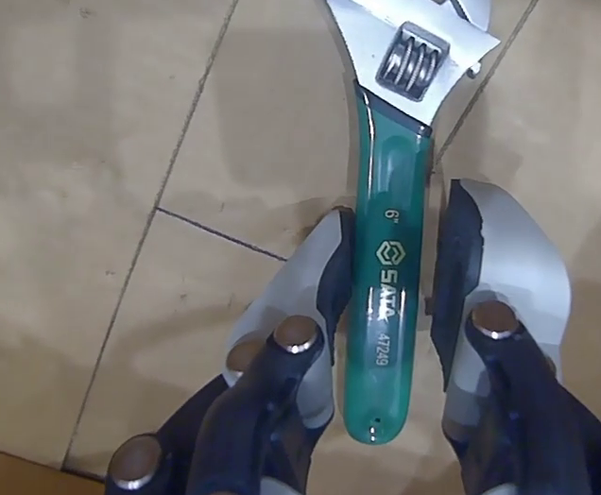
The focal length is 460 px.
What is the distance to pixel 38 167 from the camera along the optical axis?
12.7cm

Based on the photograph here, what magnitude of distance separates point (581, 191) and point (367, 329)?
2.84 inches

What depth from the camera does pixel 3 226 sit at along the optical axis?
136 millimetres

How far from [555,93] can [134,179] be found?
4.36 inches

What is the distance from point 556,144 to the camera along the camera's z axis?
0.110m

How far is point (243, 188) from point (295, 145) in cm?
1.8

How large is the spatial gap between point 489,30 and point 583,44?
0.025 metres

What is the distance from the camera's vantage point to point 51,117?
0.121 metres

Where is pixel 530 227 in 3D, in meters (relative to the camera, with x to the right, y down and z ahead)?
(0.050, -0.004, 0.095)

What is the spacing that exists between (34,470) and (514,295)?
17.3cm

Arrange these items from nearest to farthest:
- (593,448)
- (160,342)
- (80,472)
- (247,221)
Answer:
(593,448)
(247,221)
(160,342)
(80,472)

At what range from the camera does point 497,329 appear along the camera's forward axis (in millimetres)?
79

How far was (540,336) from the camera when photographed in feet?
0.282

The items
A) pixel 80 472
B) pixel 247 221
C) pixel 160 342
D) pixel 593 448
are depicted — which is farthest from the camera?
pixel 80 472

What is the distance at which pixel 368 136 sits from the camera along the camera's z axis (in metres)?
0.113

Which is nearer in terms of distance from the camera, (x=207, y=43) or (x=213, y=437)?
(x=213, y=437)

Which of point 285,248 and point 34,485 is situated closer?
point 285,248

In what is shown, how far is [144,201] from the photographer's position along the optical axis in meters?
0.129

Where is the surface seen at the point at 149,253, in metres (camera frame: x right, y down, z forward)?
(-0.042, 0.002, 0.136)

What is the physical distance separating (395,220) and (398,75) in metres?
0.037

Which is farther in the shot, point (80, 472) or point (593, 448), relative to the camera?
point (80, 472)

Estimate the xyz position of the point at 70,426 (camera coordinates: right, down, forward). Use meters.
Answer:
(-0.076, 0.060, 0.168)

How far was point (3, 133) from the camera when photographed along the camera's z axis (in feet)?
0.407
